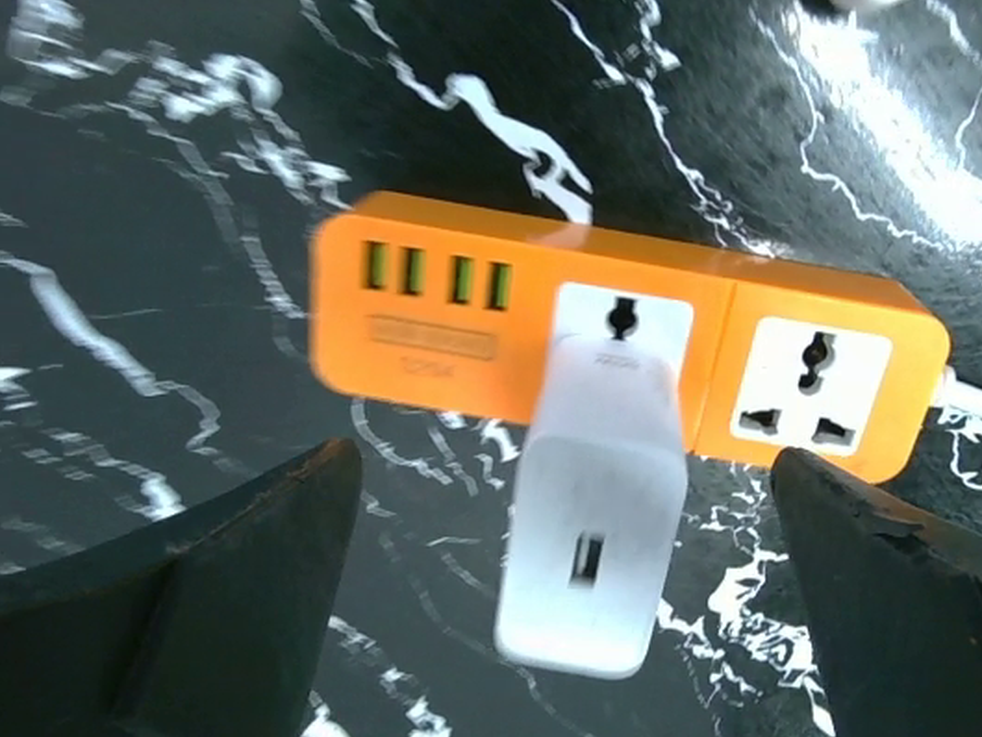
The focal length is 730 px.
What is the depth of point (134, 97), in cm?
19.9
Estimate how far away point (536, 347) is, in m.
0.183
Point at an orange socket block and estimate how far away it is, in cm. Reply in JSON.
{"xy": [432, 291], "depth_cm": 18.0}
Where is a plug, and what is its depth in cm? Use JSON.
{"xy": [601, 469], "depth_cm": 13.3}
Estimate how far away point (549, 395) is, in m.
0.150
